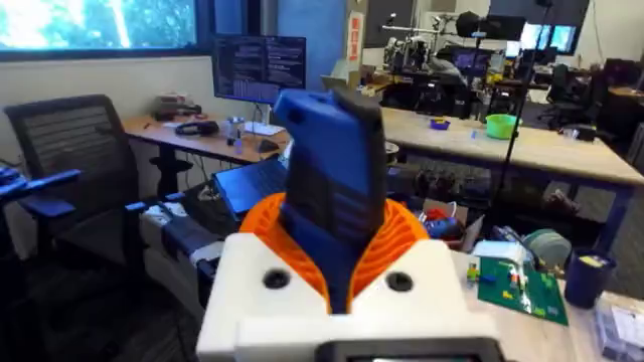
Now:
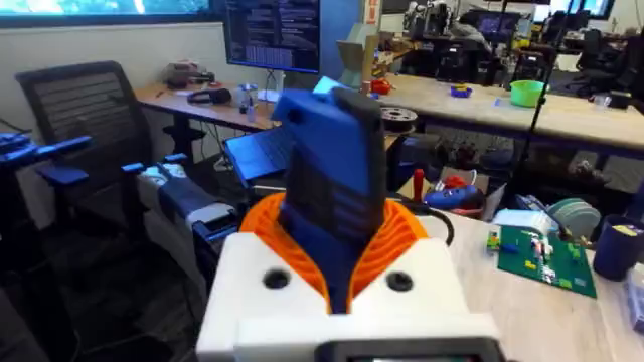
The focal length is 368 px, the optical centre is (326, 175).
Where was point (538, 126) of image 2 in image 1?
[513, 158]
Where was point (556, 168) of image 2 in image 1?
[531, 199]
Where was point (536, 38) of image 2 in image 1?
[509, 73]
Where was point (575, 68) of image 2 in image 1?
[545, 100]
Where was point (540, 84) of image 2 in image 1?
[513, 118]
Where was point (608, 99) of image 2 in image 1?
[576, 132]
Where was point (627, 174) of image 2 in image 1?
[596, 203]
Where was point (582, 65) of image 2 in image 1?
[552, 98]
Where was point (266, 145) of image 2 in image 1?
[254, 178]
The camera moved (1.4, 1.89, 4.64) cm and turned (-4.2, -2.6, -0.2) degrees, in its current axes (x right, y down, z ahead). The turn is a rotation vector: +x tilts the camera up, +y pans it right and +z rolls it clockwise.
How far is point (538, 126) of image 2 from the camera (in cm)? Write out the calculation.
Same point in image 1: (513, 158)
Lens distortion: small
With the camera's turn undone = (513, 158) rotated by (4.2, 2.6, 0.2) degrees = (536, 131)
Parallax in y = 131 − 126 = 5 px, too small to triangulate
Depth by eye ≈ 189.3 cm
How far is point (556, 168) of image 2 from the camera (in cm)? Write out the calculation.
Same point in image 1: (531, 199)
Lens distortion: small
With the camera's turn undone = (531, 199) rotated by (4.2, 2.6, 0.2) degrees = (553, 173)
Parallax in y = 173 − 168 = 5 px, too small to triangulate
Depth by eye ≈ 227.8 cm
